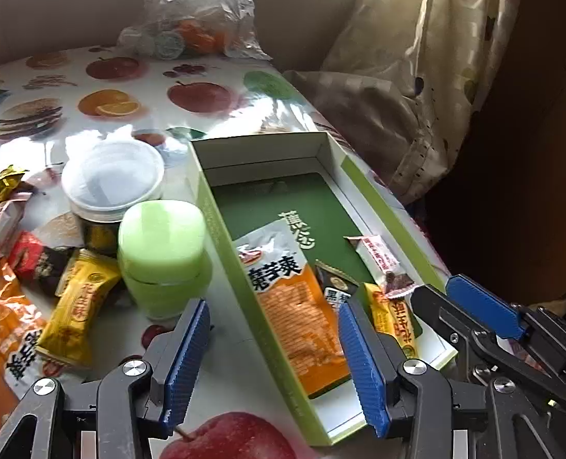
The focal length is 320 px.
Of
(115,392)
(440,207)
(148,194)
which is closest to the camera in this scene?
(115,392)

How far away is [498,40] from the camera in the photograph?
0.448m

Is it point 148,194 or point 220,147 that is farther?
point 220,147

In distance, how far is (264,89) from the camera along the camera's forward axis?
0.418 metres

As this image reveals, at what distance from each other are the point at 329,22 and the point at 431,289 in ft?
2.318

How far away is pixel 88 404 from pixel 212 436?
121 mm

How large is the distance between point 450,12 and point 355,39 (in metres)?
0.235

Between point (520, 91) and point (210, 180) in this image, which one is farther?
point (520, 91)

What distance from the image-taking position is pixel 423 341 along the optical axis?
23.2cm

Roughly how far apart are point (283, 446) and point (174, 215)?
0.155m

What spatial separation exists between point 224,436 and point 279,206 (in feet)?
0.629

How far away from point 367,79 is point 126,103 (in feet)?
1.619

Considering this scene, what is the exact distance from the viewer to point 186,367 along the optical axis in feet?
0.270

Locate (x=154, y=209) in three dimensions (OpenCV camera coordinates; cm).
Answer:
(-7.2, -1.1, 16.8)

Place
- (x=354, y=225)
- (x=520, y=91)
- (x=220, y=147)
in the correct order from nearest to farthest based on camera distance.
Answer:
(x=220, y=147) < (x=354, y=225) < (x=520, y=91)

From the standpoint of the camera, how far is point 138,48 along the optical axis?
39.2 cm

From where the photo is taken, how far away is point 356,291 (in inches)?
8.89

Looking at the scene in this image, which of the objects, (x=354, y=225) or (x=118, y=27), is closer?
(x=354, y=225)

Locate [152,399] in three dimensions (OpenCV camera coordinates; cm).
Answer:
(-3.2, 4.3, 6.7)

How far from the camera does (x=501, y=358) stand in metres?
0.100

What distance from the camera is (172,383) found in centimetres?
7.1

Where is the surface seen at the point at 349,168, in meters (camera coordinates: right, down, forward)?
(0.065, -0.060, 0.301)

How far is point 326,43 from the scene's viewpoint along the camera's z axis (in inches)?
26.46
